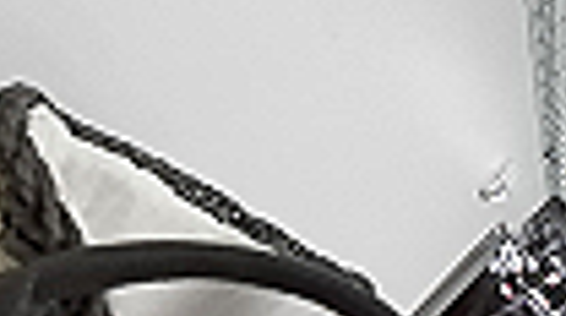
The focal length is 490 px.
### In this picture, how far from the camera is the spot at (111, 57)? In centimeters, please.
55.9 cm

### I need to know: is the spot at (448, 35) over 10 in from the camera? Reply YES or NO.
YES

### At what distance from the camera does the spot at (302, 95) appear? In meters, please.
0.751 m

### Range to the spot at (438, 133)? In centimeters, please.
103.8 cm

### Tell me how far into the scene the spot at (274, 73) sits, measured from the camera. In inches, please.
27.6 in

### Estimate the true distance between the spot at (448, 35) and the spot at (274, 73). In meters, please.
0.360 m

